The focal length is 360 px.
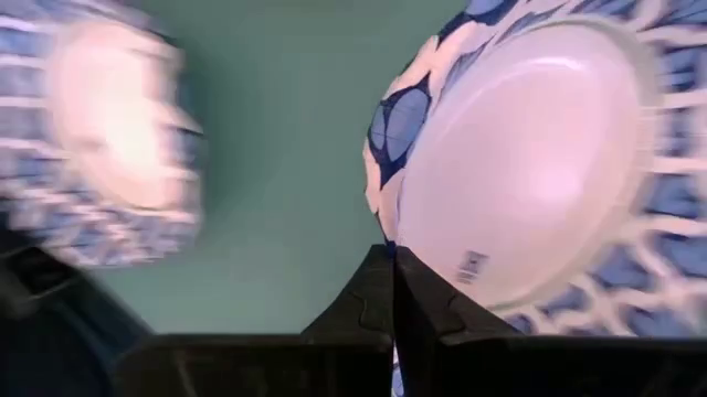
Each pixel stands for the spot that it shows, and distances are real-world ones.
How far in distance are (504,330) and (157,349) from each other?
52 mm

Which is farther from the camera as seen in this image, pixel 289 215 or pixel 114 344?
pixel 114 344

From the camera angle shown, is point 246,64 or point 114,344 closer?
point 246,64

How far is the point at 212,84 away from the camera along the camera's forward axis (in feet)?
0.799

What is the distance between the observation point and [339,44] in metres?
0.208

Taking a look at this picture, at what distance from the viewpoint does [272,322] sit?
0.285 m

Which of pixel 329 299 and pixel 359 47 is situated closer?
pixel 359 47

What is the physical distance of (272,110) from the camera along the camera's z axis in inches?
9.22

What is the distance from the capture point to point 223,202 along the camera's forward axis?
26.9cm

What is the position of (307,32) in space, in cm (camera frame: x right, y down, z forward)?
(-2.9, -10.0, 21.2)

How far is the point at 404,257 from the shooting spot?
3.72 inches

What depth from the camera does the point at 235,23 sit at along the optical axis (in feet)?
0.740

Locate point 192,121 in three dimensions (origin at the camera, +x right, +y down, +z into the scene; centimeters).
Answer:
(-11.8, -5.7, 25.8)

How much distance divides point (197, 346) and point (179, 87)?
0.263 meters

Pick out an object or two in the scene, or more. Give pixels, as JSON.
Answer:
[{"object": "small label", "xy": [473, 265]}]

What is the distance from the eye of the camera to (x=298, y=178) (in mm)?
241

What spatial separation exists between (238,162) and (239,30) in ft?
0.285

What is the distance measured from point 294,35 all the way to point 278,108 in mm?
45
